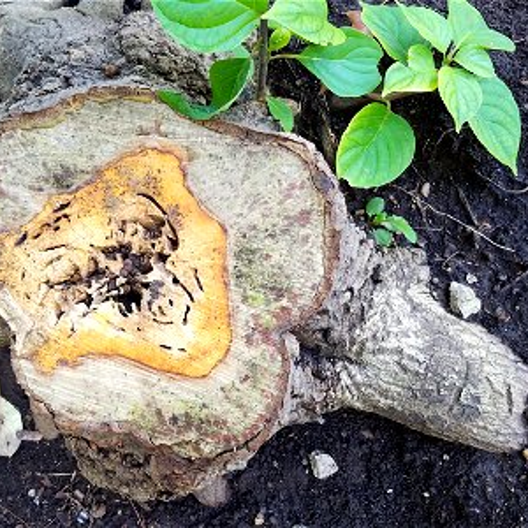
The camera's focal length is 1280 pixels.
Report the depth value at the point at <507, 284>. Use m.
1.105 m or so.

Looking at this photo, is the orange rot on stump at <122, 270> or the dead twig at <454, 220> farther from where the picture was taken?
The dead twig is further away.

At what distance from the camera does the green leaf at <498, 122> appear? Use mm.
I'd estimate 1051 mm.

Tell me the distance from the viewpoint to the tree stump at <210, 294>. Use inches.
The depth is 36.1 in.

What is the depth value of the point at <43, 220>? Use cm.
Its depth is about 94.1 cm.

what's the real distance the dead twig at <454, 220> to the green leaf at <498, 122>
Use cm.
Just about 11.4 cm.

